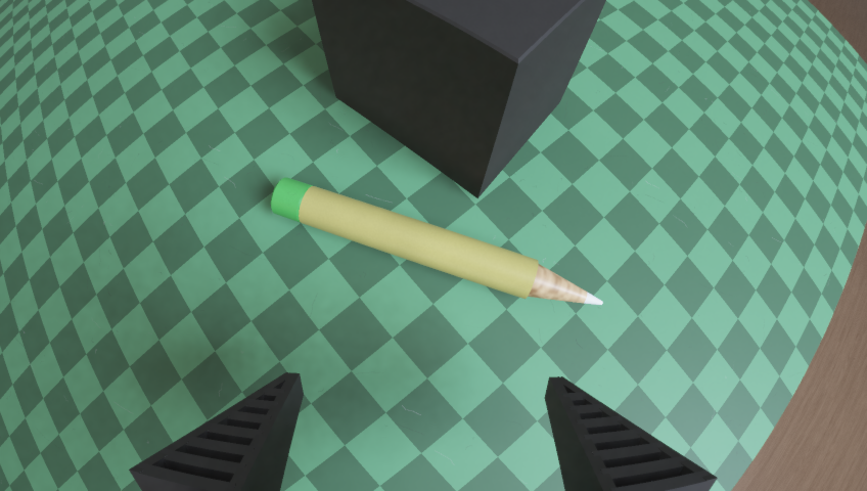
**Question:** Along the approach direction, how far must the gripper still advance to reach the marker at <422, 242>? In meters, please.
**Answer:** 0.059 m

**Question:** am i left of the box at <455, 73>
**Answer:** yes

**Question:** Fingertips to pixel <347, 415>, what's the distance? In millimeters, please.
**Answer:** 57 mm

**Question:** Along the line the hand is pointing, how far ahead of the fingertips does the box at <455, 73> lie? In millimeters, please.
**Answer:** 43 mm

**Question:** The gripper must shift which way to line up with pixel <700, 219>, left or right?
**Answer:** right

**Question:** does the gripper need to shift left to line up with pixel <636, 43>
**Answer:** no

